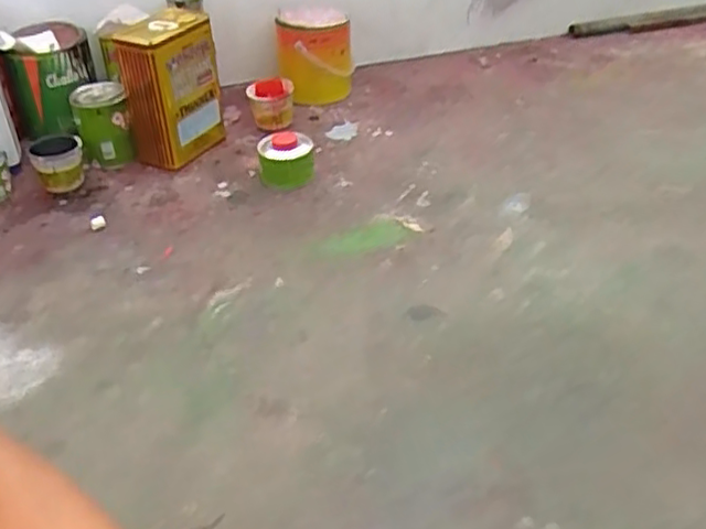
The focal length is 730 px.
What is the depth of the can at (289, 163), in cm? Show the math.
Edge pixels: (285, 130), (285, 189)
True span ≈ 10.7 cm
Apparent span = 189 - 130 = 59 px
Distance from the camera = focal length · true span / apparent span = 730 · 10.7 / 59 = 132.4 cm
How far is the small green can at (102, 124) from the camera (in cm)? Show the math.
Edge pixels: (94, 82), (108, 168)
True span ≈ 16.3 cm
Apparent span = √((108 - 94)² + (168 - 82)²) = 87 px
Distance from the camera = focal length · true span / apparent span = 730 · 16.3 / 87 = 136.8 cm
